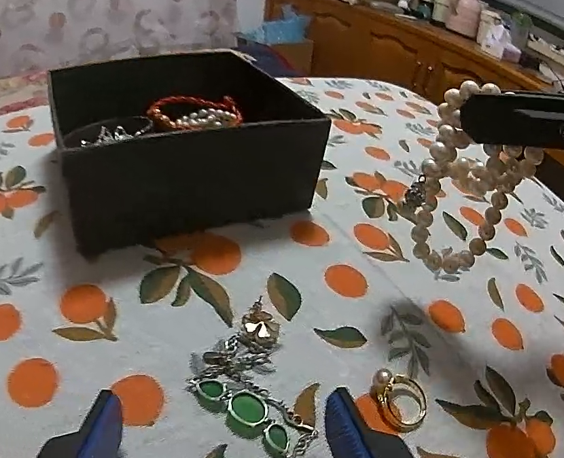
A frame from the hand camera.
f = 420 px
The nearer to the camera, of the spot at pixel column 79, row 140 and the spot at pixel column 15, row 406, is the spot at pixel column 15, row 406.
Taking the spot at pixel column 429, row 440 as the reference, the spot at pixel column 312, row 214 is farther away by 0.099 metres.
Taking depth into account, the spot at pixel column 429, row 440 and the spot at pixel column 79, row 140 are 0.260 metres apart.
Measured from the camera, the spot at pixel column 47, row 200 is 0.210 metres away.
The spot at pixel column 302, row 196 has a depth from the camera of 0.228 metres.
Looking through the camera, the spot at pixel column 30, row 245 is about 0.181 metres away.
